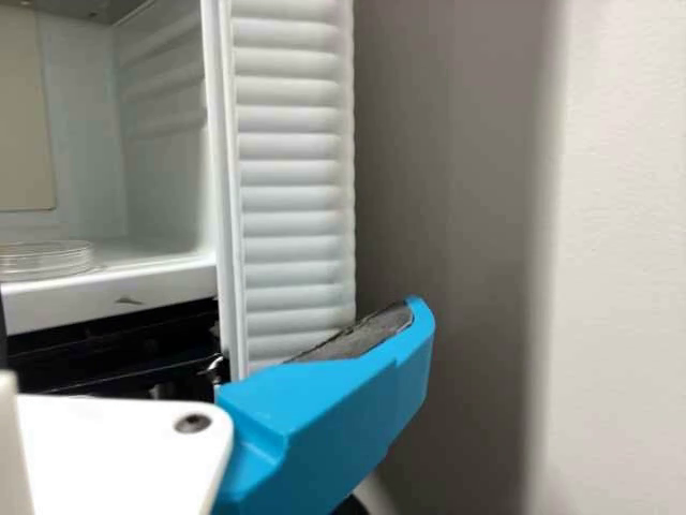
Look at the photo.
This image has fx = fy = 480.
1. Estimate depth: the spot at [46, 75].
57.3 centimeters
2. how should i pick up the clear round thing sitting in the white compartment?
grip it gently by its sides and keep it level, since it looks like it could crack or come apart.
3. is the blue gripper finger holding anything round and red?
no, it isn't
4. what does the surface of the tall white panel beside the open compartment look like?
rows of horizontal ridges
